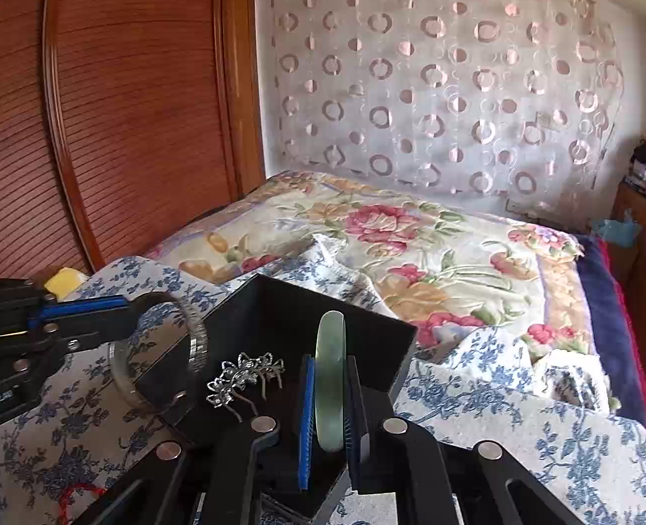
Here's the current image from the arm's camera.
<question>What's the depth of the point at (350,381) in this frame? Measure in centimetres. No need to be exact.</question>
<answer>10 cm</answer>
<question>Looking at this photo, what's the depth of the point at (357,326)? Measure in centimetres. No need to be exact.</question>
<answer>19 cm</answer>
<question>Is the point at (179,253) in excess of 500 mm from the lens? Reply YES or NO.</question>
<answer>YES</answer>
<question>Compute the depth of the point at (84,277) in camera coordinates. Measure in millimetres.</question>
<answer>527 mm</answer>
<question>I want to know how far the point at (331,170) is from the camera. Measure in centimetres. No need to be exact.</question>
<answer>210 cm</answer>
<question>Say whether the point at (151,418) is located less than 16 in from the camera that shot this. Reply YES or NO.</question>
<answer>YES</answer>
